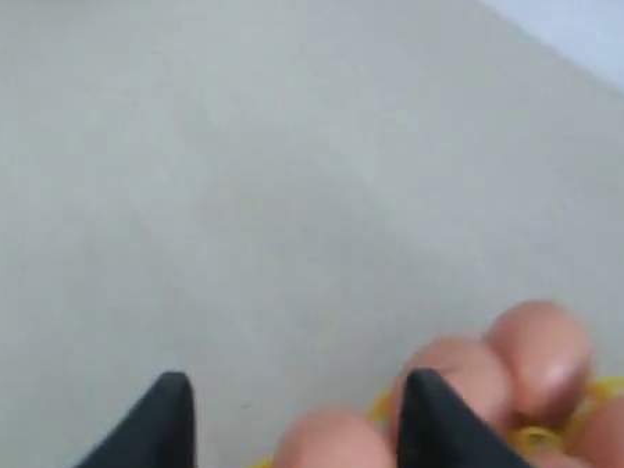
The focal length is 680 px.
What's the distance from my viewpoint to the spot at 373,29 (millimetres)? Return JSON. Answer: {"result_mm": 562}
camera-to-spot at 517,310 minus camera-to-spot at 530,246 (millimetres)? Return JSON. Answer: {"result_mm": -129}
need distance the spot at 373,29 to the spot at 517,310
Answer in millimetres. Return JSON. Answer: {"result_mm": 357}
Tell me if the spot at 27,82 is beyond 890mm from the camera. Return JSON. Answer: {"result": false}
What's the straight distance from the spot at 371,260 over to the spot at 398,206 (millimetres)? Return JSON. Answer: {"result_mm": 49}
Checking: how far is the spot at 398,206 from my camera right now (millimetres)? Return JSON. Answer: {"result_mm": 408}
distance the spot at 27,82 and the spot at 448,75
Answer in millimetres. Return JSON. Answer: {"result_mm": 301}
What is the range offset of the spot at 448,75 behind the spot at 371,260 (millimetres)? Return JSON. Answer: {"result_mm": 144}
